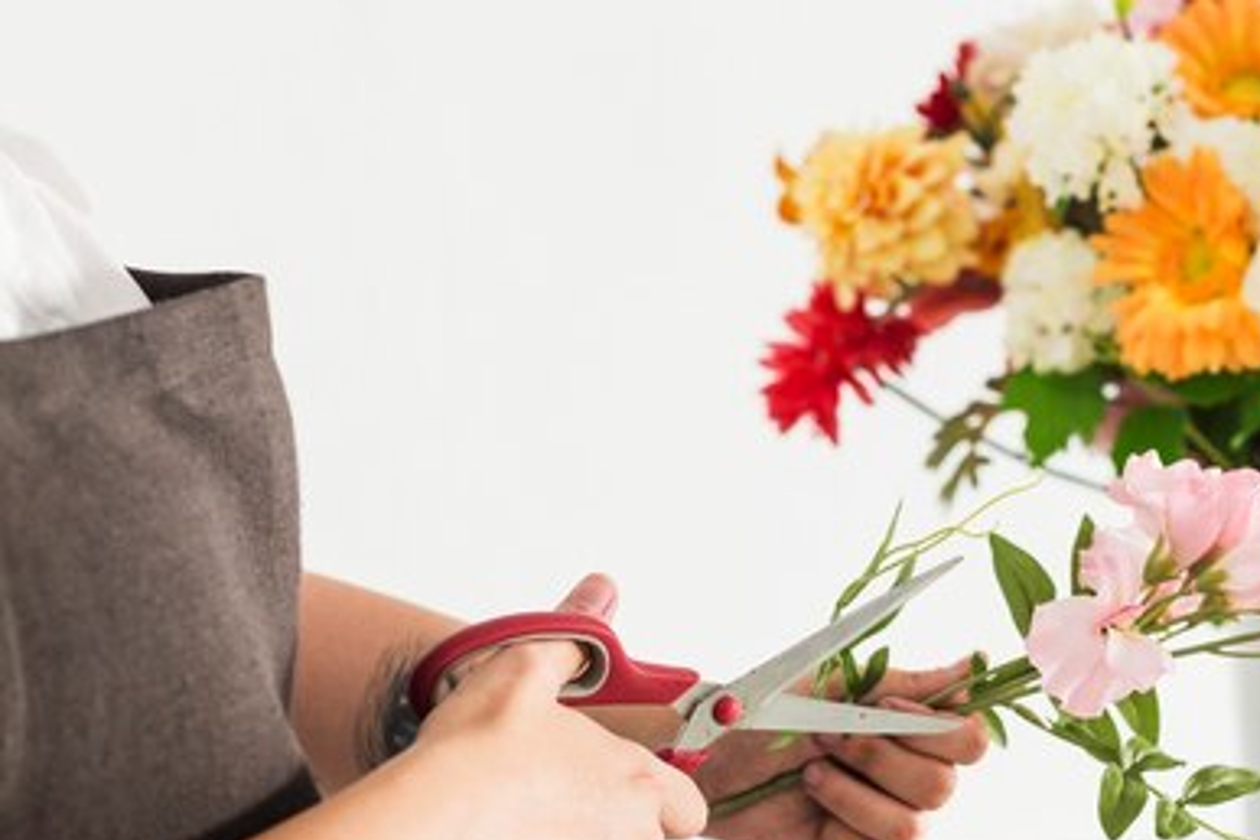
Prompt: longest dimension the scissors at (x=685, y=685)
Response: It's 187 mm long.

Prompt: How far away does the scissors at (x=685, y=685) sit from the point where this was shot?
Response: Close to 1334 mm.

